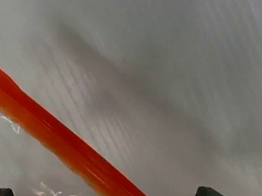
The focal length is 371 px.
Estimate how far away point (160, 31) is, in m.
0.142
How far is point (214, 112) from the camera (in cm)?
15.0
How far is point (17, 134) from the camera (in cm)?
18.9
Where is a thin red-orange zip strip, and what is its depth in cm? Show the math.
Position in the image: (78, 159)
Opposite edges: (94, 189), (113, 166)
Apparent span = sqrt((113 - 94)**2 + (189 - 166)**2) = 30 px
Real span ~ 1.1 cm
Distance = focal length * real span / apparent span = 371 * 1.1 / 30 = 13.6 cm
